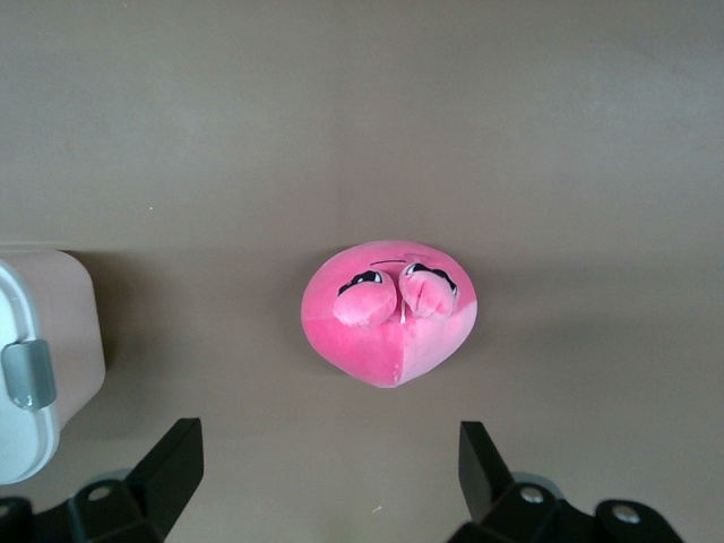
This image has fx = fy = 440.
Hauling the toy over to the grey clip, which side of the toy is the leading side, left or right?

left

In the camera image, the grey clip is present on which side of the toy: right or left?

left

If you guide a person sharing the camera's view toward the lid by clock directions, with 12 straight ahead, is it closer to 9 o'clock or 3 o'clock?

9 o'clock

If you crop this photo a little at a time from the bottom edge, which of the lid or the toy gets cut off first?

the lid

